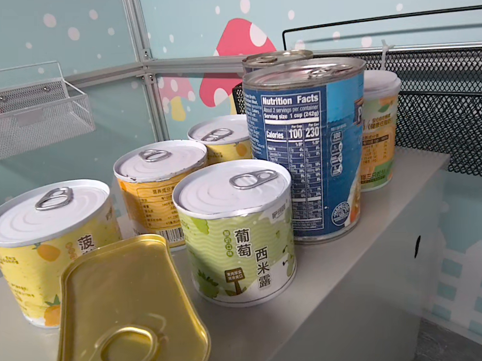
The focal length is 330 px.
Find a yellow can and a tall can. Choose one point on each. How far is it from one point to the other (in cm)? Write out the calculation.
Yellow can: at (55, 222), depth ≈ 19.4 cm
Tall can: at (304, 99), depth ≈ 19.7 cm
Gap across the image ≈ 16.4 cm
Depth gap = 19.7 - 19.4 = 0.3 cm
Straight-line distance = √(gap across the image² + depth gap²) = √(16.4² + 0.3²) = 16.4 cm
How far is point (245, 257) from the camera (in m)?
0.18
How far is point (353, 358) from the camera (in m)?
0.27
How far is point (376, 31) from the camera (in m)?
0.51
